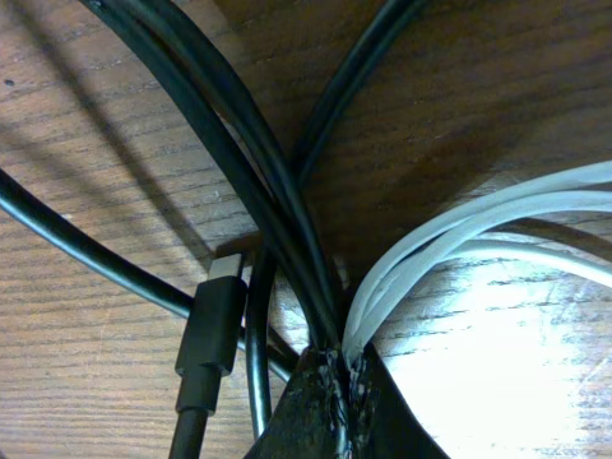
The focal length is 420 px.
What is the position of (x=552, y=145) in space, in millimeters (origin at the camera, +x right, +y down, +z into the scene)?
(40, -14, 65)

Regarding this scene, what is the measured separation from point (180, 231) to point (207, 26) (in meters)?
0.04

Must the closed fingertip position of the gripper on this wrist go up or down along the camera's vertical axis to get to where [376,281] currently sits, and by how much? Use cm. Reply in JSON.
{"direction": "up", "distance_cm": 2.4}

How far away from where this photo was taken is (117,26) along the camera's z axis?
6.7 centimetres

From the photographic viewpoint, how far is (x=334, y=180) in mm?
77

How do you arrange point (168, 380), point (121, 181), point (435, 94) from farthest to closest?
point (168, 380), point (121, 181), point (435, 94)

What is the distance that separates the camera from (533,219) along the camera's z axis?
71 mm

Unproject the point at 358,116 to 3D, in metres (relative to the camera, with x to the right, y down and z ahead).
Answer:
(0.009, -0.019, 0.070)

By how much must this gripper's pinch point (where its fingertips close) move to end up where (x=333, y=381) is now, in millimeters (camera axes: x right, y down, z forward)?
(0, -7, -21)

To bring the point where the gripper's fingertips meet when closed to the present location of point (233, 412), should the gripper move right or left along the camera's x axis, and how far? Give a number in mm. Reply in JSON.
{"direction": "left", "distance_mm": 25}

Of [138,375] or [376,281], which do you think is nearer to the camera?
[376,281]

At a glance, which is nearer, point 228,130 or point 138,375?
point 228,130

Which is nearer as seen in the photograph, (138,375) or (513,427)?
(513,427)

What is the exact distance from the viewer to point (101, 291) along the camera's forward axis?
105 mm

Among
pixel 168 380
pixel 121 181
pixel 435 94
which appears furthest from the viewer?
pixel 168 380

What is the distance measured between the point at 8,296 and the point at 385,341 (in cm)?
10.0

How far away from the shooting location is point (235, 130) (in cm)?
7.5

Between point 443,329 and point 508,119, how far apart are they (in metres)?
0.04

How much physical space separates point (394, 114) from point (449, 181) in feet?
0.05

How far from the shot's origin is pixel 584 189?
0.07m

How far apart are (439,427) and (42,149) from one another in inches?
4.37

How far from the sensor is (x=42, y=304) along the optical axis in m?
0.11

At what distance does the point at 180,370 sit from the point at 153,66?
0.06 metres

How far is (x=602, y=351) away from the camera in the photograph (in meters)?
0.08

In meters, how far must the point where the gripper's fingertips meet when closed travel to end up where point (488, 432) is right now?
0.04

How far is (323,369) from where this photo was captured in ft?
0.26

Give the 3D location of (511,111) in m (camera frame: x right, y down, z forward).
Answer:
(0.033, -0.019, 0.064)
